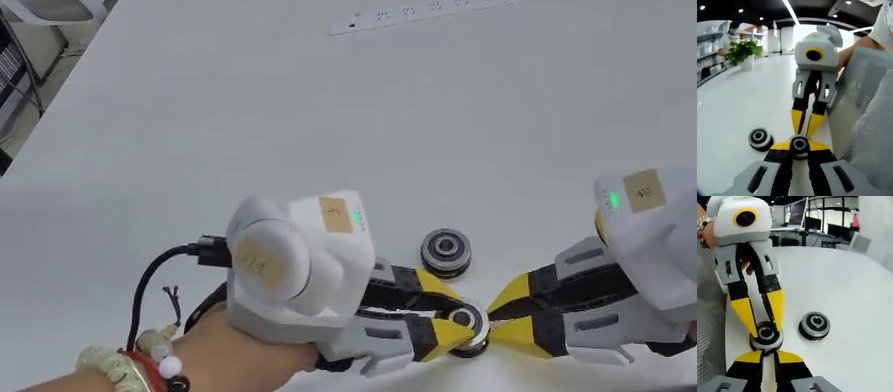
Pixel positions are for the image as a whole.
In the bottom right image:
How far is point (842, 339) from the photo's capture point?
150mm

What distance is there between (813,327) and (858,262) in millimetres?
621

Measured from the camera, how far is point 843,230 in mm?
2471

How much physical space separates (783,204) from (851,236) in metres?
3.95

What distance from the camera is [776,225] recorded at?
4.03m

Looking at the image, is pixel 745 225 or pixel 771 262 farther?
pixel 771 262

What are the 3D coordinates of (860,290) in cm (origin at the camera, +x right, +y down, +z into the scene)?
(19.6, -1.0, 28.4)

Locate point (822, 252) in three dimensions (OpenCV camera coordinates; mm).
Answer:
(165, -228, 582)

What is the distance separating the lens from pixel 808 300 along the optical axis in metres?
0.21

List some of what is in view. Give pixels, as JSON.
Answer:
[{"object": "rubber ring", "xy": [754, 342]}]

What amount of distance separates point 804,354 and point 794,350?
0.01m

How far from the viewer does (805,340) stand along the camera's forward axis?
0.14m

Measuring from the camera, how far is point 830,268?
0.38 m

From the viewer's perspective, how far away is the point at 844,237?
248.8 cm

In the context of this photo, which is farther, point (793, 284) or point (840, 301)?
point (793, 284)

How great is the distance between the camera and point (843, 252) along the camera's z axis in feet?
2.41

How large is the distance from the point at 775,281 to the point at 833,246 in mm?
2236

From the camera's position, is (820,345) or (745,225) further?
(820,345)
